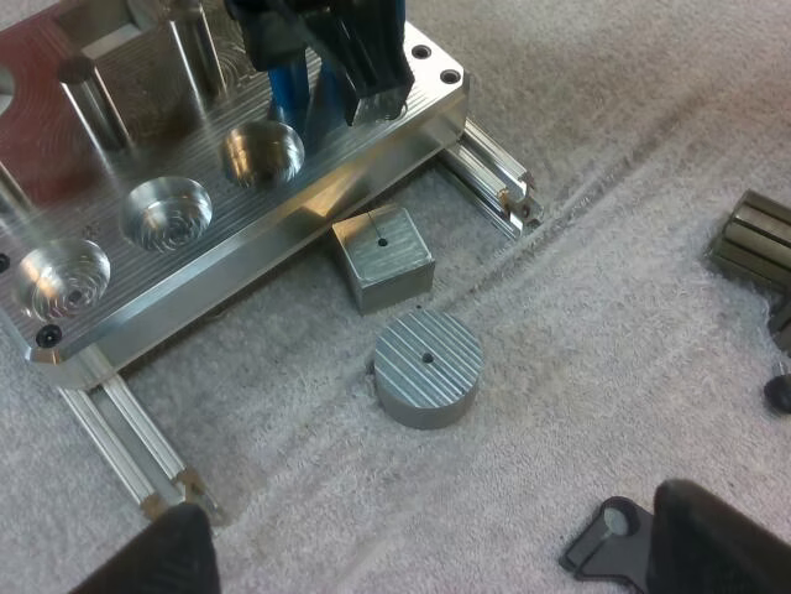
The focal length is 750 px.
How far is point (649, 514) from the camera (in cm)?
32.7
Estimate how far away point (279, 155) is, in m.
0.359
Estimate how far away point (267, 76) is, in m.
0.378
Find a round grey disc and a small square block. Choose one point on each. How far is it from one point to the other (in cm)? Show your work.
Round grey disc: at (429, 366), depth ~ 34.0 cm
Small square block: at (384, 259), depth ~ 36.4 cm
Gap in the image plane ~ 5.5 cm
Depth gap = 36.4 - 34.0 = 2.4 cm
Total distance = sqrt(gap in the image plane**2 + depth gap**2) = sqrt(5.5**2 + 2.4**2) = 6.0 cm
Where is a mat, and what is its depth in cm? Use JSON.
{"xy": [618, 311], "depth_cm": 38.6}
